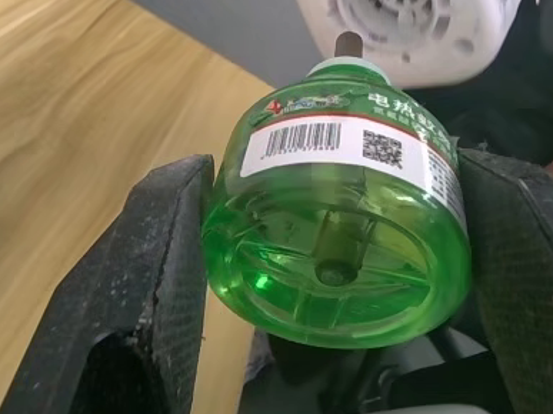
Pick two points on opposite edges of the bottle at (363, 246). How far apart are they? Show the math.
Physical span ≈ 4.7 cm
Opposite edges: (242, 118), (438, 325)
Span in the image = sqrt((438 - 242)^2 + (325 - 118)^2) = 285 px
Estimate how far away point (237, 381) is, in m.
0.34
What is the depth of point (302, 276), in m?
0.09
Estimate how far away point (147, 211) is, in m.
0.08
